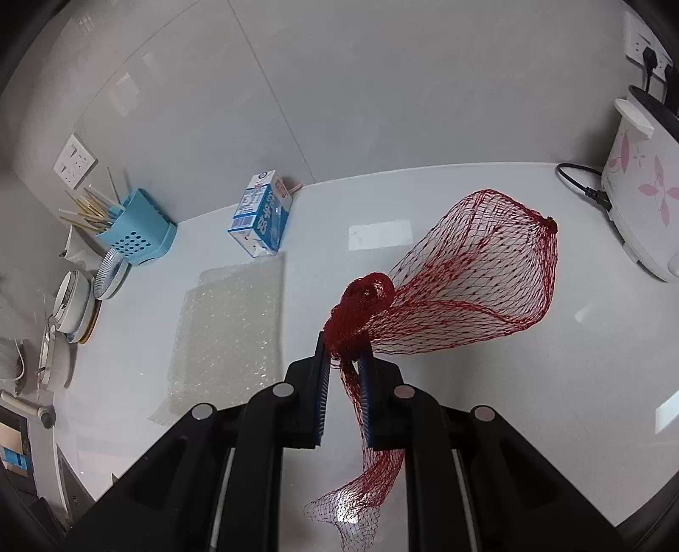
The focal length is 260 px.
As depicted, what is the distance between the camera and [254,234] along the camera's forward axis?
1.005 ft

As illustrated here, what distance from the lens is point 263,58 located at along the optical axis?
0.698 feet

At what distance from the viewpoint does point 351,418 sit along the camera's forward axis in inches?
8.80

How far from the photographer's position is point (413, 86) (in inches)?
9.67

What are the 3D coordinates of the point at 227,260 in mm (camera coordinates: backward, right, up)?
(-370, -180, 25)

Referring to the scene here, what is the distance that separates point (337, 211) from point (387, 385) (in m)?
0.302

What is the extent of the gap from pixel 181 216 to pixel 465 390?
0.566 metres

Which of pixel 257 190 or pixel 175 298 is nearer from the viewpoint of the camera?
pixel 257 190

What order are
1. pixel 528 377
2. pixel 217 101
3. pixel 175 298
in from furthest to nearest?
pixel 175 298 > pixel 217 101 > pixel 528 377

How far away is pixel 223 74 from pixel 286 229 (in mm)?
239

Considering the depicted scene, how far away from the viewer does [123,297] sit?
432 millimetres

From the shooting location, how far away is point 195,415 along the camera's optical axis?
0.060m

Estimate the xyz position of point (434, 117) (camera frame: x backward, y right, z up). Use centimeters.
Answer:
(-28.0, 11.6, 20.7)

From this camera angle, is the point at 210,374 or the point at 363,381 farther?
the point at 210,374

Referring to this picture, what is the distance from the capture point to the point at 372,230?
0.324 m

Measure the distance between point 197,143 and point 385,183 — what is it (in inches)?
11.57

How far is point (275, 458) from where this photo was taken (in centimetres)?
5.2
